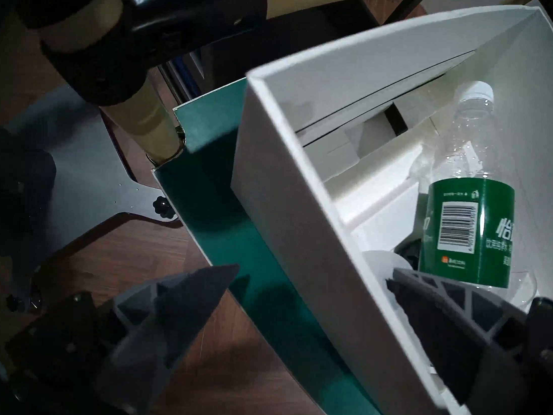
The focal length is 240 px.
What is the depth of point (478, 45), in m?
0.17
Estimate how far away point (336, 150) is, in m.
0.17
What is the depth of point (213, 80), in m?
0.28
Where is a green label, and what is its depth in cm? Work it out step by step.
Location: (469, 224)
Opposite edges: (424, 224), (512, 235)
Size in pixels = √((512 − 424)² + (235 − 224)²) = 89 px
Physical size ≈ 5.6 cm
Distance = focal length × physical size / size in pixels = 240 × 5.6 / 89 = 15.1 cm
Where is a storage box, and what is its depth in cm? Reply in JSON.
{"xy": [500, 46], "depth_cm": 15.7}
